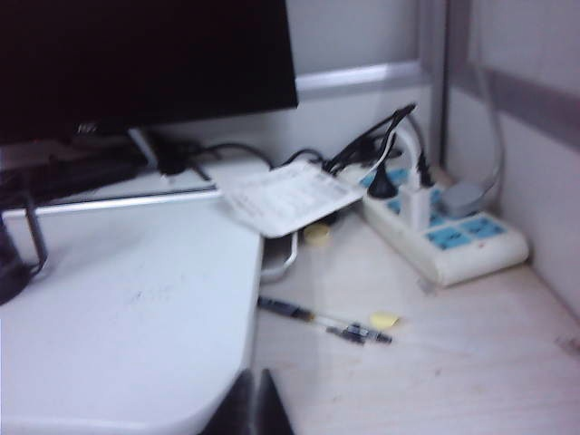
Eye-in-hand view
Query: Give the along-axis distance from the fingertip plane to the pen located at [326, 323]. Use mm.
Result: 206 millimeters.
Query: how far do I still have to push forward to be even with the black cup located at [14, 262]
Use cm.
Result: 22.8 centimeters.
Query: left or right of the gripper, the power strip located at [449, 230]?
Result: Right.
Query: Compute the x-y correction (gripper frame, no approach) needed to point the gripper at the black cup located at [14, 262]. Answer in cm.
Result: 24.9 centimeters left, 14.8 centimeters down.
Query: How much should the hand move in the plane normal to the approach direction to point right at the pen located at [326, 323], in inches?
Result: 1.3 inches right, 7.7 inches down.
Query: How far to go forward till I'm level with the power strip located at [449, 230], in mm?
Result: 296 millimeters.
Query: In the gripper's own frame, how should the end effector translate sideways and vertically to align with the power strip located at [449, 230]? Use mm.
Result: 161 millimeters right, 153 millimeters down.
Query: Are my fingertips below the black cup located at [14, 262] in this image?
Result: Yes.
